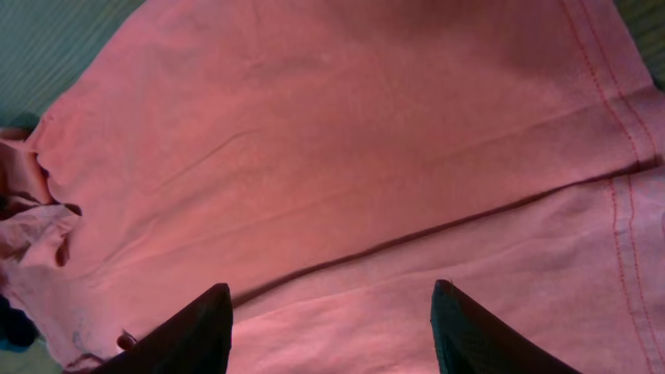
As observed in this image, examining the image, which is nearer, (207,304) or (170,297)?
(207,304)

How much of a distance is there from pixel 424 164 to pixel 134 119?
240 millimetres

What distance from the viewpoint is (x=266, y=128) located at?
0.233 metres

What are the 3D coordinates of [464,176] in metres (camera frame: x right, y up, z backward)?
(0.077, 0.005, -0.190)

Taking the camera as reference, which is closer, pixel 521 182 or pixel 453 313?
pixel 453 313

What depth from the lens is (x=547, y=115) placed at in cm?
16.7

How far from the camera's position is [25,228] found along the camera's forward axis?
0.398 meters

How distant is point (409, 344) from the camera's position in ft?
0.768

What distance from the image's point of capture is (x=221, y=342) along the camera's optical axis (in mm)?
87

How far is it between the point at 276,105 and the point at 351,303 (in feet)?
0.490

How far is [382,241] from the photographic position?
0.221m

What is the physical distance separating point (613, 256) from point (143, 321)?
1.338 feet

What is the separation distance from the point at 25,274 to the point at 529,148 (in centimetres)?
58.6

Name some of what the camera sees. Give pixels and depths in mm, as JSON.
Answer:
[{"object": "stitched hem", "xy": [636, 133], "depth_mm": 155}]

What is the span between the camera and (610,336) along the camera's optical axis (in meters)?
0.182

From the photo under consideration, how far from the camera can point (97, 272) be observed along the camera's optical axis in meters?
0.368

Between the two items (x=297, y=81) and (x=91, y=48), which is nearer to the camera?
(x=297, y=81)

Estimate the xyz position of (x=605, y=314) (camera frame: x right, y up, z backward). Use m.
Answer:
(0.149, -0.070, -0.180)
